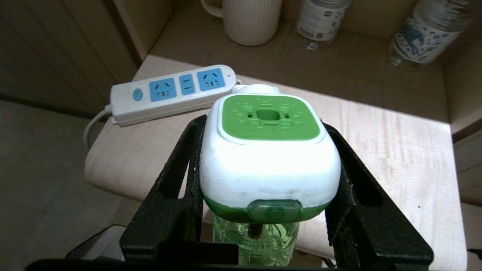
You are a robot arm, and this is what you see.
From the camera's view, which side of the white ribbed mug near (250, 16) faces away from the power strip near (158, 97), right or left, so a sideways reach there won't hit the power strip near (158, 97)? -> right
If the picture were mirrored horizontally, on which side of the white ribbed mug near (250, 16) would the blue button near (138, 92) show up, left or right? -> right
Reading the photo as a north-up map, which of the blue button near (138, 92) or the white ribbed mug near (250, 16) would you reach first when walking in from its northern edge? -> the white ribbed mug
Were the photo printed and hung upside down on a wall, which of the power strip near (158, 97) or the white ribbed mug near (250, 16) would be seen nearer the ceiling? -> the power strip
